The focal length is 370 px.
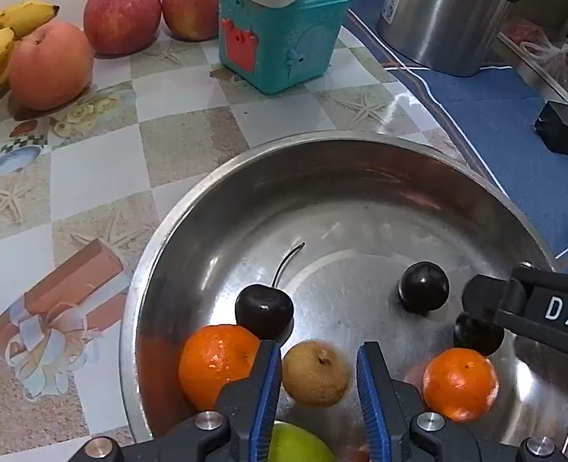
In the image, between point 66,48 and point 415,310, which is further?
point 66,48

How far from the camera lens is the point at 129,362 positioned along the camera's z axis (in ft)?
0.424

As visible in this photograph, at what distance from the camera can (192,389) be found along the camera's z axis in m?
0.131

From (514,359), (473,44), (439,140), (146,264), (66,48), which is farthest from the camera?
(473,44)

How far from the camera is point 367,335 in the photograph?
17.8 centimetres

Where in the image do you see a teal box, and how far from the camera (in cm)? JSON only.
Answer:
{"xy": [279, 36], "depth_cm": 22.0}

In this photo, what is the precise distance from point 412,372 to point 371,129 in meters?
0.173

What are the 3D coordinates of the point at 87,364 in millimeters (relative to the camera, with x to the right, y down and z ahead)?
(-98, 63, 154)

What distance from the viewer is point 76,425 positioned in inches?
5.43

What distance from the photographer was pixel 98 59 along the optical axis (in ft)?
0.922

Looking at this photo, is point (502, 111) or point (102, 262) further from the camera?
point (502, 111)

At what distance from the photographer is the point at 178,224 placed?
0.164 metres

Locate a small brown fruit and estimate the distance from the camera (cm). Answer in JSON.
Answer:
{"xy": [316, 373], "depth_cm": 12.1}

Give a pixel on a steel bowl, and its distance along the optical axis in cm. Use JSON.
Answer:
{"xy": [201, 216], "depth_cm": 17.3}

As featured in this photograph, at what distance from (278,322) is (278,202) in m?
0.069

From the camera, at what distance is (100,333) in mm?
163

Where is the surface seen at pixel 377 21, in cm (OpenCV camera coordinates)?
(10.2, -24.5, 36.9)

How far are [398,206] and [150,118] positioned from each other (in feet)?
0.583

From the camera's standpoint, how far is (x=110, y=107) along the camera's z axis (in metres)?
0.243

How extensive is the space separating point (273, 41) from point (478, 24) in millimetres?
219
